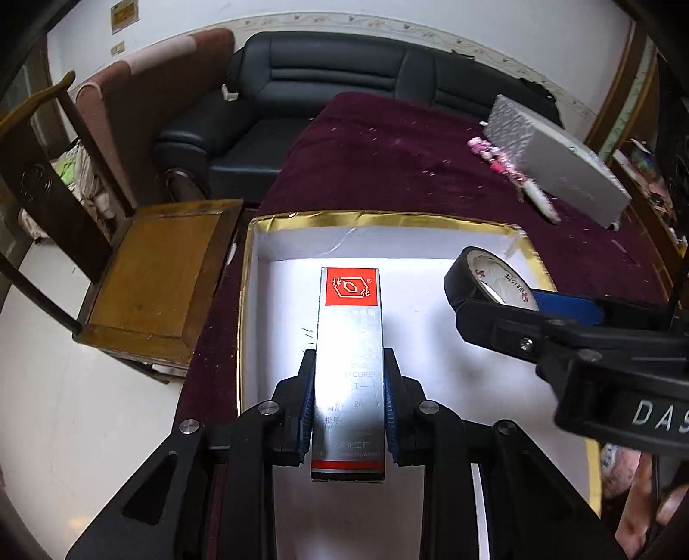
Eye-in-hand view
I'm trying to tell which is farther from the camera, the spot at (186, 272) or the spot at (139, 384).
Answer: the spot at (139, 384)
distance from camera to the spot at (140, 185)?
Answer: 77.8 centimetres
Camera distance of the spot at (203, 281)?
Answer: 48.7 centimetres
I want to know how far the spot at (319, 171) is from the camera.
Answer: 25.3 centimetres
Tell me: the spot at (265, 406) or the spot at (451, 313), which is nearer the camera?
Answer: the spot at (265, 406)
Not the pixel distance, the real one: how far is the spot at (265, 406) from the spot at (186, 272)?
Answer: 52.5 centimetres
